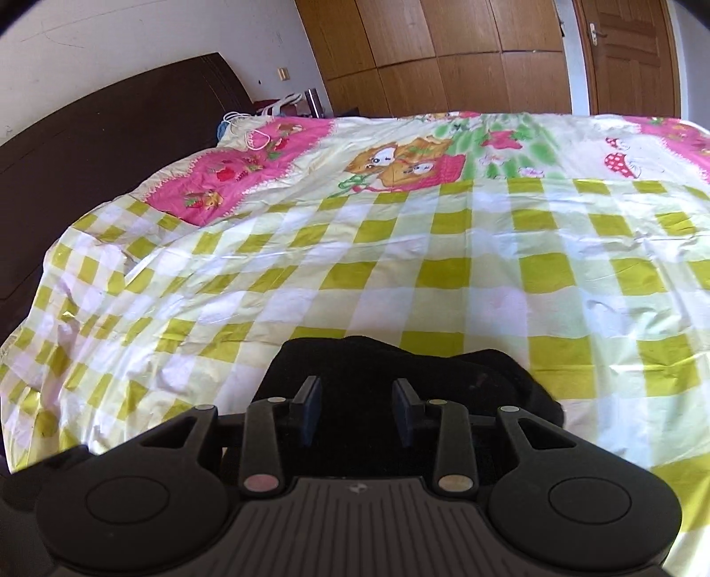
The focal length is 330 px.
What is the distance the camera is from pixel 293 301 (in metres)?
0.360

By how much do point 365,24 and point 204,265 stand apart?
6.534ft

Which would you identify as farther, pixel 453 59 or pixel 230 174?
pixel 453 59

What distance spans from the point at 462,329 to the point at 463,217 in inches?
7.78

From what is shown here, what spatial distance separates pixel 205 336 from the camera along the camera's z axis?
36.3 cm

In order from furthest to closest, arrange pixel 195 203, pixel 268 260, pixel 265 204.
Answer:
pixel 195 203, pixel 265 204, pixel 268 260

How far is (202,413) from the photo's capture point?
8.0 cm

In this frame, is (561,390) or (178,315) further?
(178,315)

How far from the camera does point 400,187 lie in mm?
536

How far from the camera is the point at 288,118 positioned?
1154 millimetres

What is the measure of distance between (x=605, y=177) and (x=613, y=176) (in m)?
0.016

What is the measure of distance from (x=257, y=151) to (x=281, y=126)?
178mm

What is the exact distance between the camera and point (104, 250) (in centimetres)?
56.1

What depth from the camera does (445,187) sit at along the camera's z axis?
483mm

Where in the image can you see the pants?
[399,368]

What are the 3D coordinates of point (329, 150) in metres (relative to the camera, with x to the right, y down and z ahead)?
(-0.079, -0.440, 0.851)

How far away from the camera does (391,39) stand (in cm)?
153.7

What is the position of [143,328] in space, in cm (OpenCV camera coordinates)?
(-32.1, 3.1, 42.1)
